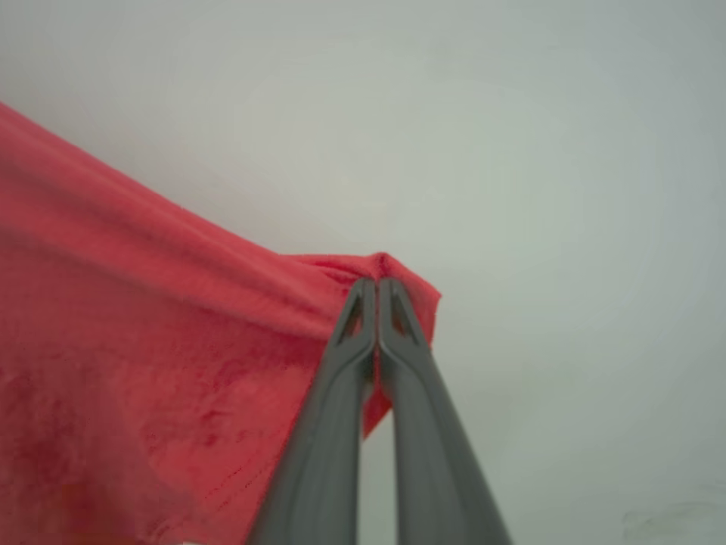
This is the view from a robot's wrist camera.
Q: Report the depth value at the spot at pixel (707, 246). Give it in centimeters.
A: 23.1 centimeters.
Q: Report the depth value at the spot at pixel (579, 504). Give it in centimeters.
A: 32.3 centimeters.
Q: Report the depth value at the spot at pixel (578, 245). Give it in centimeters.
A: 23.6 centimeters.
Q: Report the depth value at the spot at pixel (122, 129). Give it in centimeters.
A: 28.1 centimeters.
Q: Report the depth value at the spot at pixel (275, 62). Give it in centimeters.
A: 24.6 centimeters.
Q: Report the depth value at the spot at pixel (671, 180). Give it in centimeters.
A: 22.0 centimeters.
